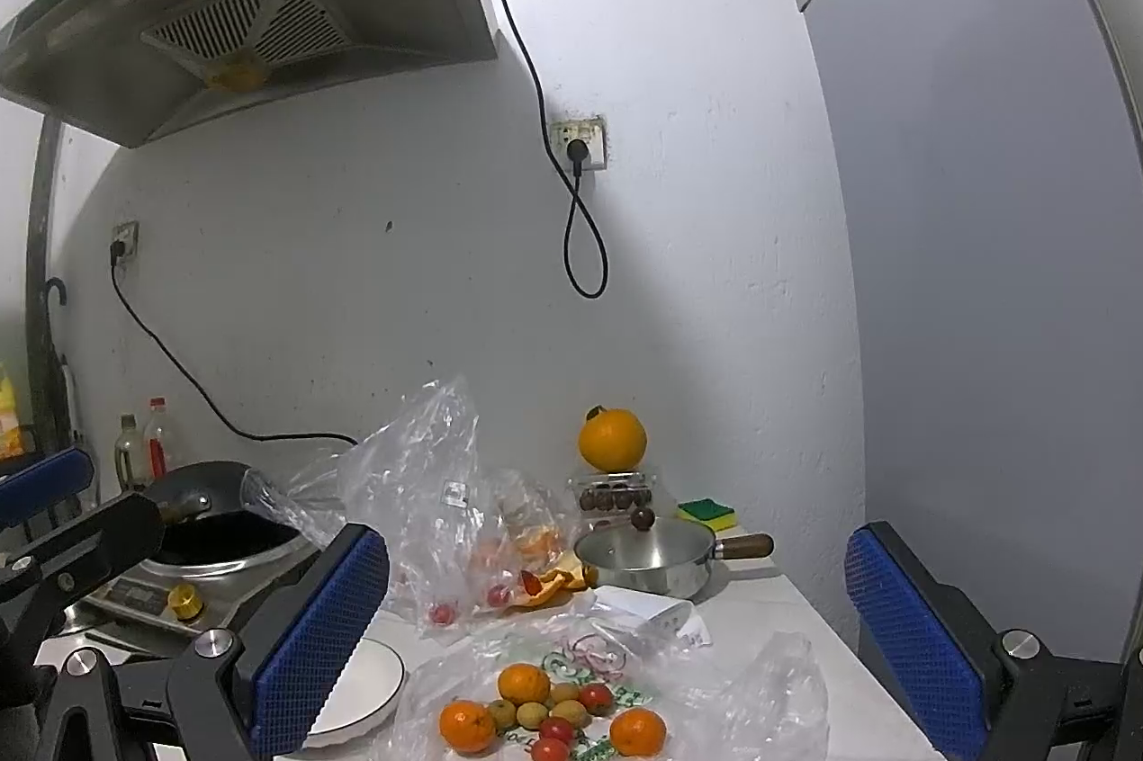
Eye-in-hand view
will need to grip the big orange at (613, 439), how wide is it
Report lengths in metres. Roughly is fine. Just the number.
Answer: 0.10
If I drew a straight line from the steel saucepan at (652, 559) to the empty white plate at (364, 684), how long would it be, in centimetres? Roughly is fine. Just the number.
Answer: 35
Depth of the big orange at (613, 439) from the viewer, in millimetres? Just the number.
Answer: 762
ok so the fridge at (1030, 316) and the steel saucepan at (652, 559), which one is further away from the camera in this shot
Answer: steel saucepan
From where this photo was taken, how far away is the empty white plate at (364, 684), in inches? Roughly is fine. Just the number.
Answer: 17
